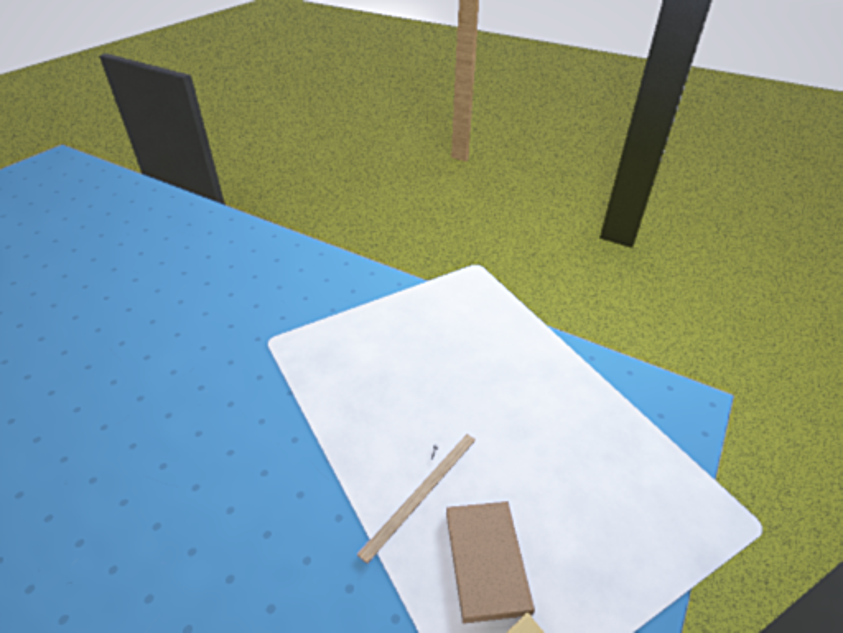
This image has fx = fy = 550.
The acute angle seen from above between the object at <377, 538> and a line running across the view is 51°.
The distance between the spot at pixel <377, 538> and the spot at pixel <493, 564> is 11.6 cm.
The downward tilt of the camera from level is 42°.
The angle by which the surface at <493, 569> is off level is 0°.
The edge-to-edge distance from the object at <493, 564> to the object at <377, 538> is 2.8 cm.
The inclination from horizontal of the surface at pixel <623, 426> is 0°.
